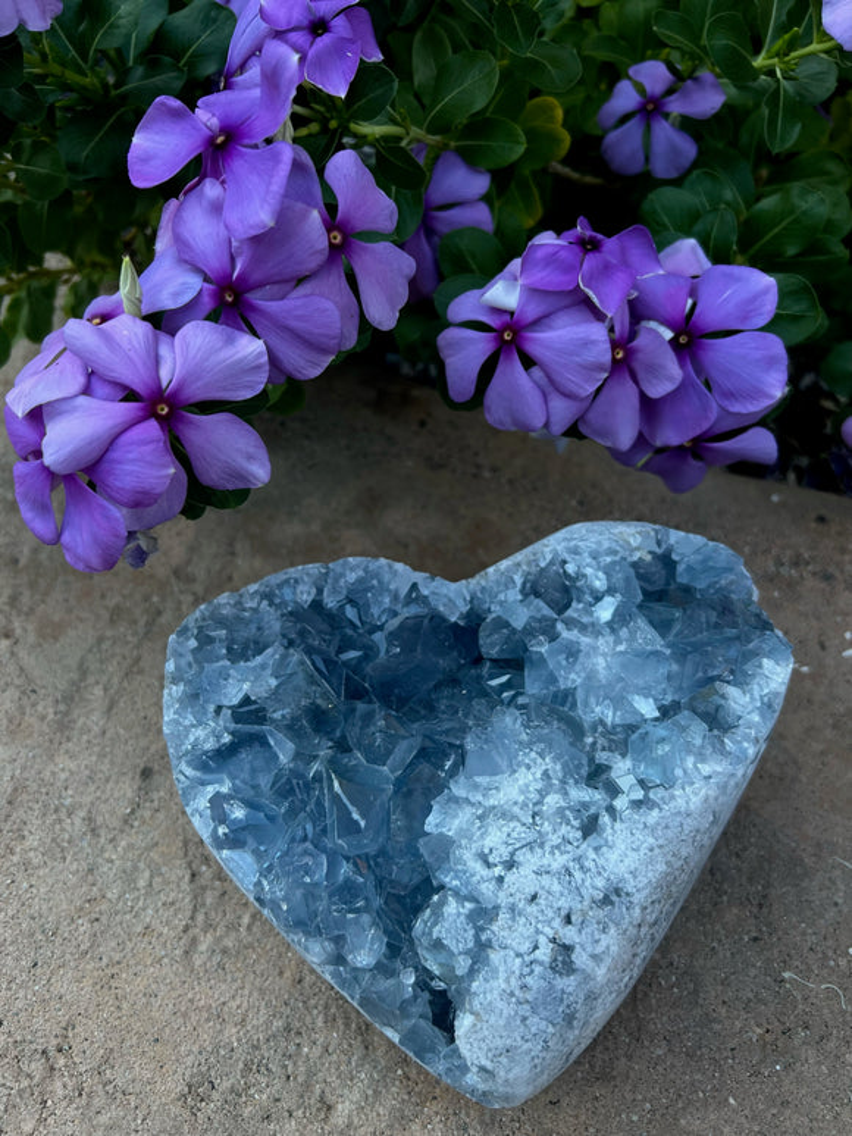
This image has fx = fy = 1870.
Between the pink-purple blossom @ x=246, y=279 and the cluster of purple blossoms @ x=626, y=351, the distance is 93 mm.
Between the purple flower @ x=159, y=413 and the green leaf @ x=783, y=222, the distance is 177 mm.
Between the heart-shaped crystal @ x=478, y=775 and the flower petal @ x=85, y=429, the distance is 116 mm.
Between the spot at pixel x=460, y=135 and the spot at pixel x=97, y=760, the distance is 179 mm.
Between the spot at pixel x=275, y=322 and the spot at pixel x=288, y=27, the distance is 60 mm.
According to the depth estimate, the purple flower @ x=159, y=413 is 366 mm from the camera.
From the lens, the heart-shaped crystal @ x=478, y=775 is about 408 mm away.
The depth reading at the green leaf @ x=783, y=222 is 460 mm.
